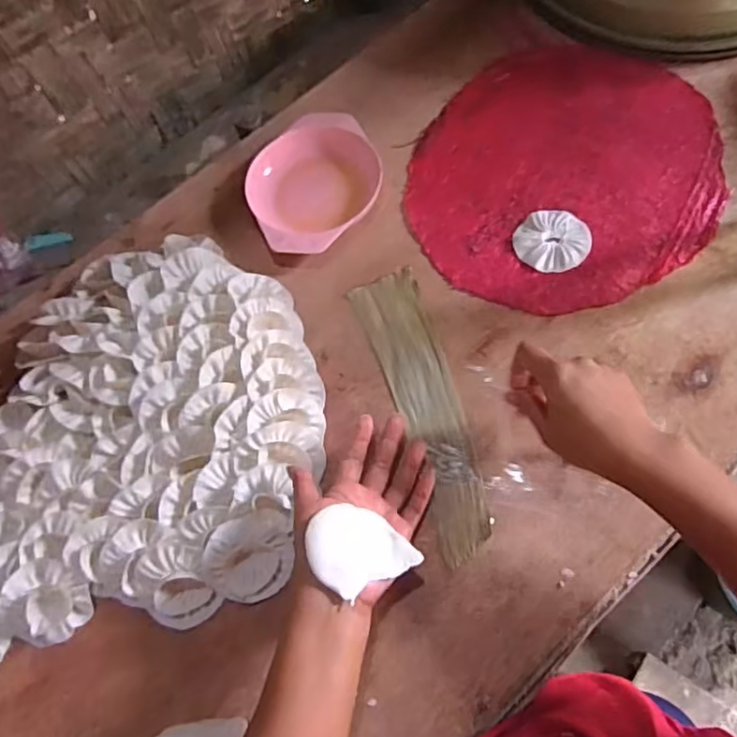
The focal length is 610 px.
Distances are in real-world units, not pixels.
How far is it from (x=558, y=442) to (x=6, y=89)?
0.735 metres

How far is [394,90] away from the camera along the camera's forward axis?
30.20 inches

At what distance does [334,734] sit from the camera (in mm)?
391

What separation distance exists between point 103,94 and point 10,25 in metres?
0.122

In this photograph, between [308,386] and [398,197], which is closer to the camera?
[308,386]

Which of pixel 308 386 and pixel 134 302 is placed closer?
pixel 308 386

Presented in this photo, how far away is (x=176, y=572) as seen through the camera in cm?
52.0

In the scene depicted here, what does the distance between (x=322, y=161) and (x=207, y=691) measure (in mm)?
555

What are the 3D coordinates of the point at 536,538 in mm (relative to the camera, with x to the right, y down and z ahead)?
(145, 147, 500)

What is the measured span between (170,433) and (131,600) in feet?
0.483

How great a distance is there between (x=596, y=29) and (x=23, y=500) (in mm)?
804

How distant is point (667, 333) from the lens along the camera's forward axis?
560 mm

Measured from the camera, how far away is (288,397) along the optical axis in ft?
1.904

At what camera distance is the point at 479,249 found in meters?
0.648

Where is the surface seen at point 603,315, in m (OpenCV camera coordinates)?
(0.232, -0.049, 0.583)

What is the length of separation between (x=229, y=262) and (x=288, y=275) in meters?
0.064

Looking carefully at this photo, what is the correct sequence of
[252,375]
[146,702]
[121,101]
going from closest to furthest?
[146,702], [252,375], [121,101]

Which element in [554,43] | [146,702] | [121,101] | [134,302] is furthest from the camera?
[121,101]

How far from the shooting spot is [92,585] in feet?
1.776

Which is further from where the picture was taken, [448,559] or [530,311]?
[530,311]

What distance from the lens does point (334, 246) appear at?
0.680 meters

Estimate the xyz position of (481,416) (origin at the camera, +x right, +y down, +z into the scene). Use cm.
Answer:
(10.8, 4.7, 55.7)

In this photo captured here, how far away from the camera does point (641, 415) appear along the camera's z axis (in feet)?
1.373
